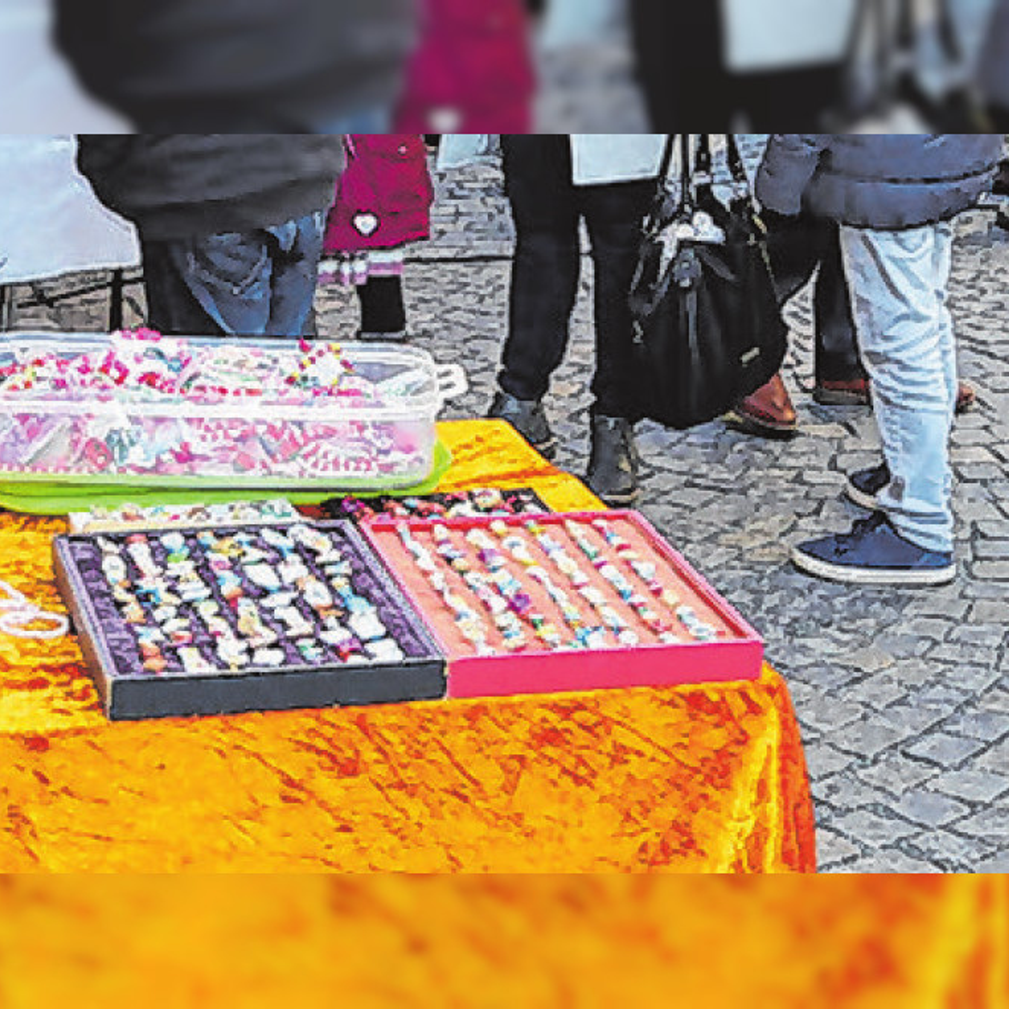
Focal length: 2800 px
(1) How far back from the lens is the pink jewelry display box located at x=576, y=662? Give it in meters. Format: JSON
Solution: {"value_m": 1.81}
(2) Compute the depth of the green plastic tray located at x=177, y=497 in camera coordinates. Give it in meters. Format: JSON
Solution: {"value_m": 2.11}
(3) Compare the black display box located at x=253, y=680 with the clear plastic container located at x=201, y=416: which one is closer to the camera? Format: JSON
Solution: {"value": "black display box"}
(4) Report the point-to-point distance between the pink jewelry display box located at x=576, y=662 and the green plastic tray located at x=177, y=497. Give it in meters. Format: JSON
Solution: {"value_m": 0.41}
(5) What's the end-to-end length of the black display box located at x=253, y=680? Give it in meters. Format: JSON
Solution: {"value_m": 0.23}
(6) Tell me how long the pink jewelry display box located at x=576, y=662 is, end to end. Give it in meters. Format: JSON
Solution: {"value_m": 0.24}
